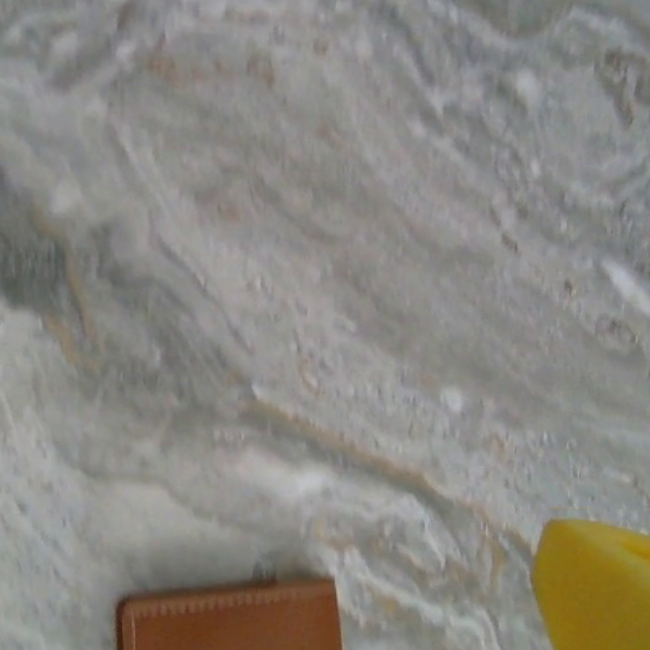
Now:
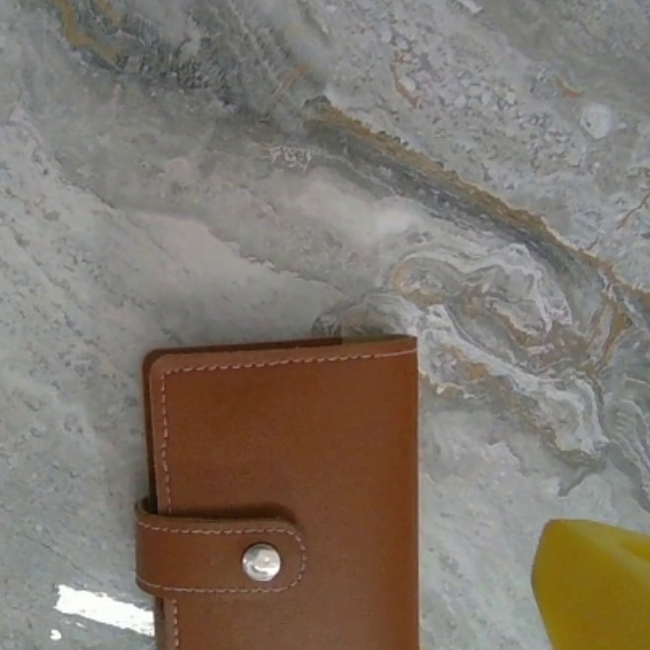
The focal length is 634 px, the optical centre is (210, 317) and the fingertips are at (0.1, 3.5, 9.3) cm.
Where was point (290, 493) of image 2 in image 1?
out of view
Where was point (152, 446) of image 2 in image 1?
out of view
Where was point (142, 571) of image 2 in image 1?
out of view
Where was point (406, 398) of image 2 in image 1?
[332, 632]
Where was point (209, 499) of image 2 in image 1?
out of view
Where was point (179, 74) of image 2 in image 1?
[145, 380]
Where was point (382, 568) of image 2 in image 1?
out of view
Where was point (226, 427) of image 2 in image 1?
out of view
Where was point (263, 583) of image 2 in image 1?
out of view
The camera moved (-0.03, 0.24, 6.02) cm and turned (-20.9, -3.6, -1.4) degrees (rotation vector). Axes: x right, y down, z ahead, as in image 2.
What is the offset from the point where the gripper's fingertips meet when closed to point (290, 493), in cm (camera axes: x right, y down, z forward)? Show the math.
In image 1: out of view, so can't triangulate
Depth by eye ≈ 16.2 cm
Right of the camera = (x − centre x) × depth / focal length = (290 − 210) × 16.2 / 634 = 2.0 cm
Down from the camera = (y − centre y) × depth / focal length = (493 − 317) × 16.2 / 634 = 4.5 cm
Offset = (right, down, depth) − fingertips = (2.0, 4.5, 16.2) − (0.1, 3.5, 9.3) = (1.9, 1.0, 6.9) cm
Would closing now pinch that exact spot? no
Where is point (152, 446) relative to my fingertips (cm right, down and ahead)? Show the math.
In image 1: out of view, so can't triangulate
Depth by eye ≈ 17.1 cm
Right of the camera = (x − centre x) × depth / focal length = (152 − 210) × 17.1 / 634 = -1.6 cm
Down from the camera = (y − centre y) × depth / focal length = (446 − 317) × 17.1 / 634 = 3.5 cm
Offset = (right, down, depth) − fingertips = (-1.6, 3.5, 17.1) − (0.1, 3.5, 9.3) = (-1.7, 0.0, 7.8) cm
Would closing now pinch that exact spot? no
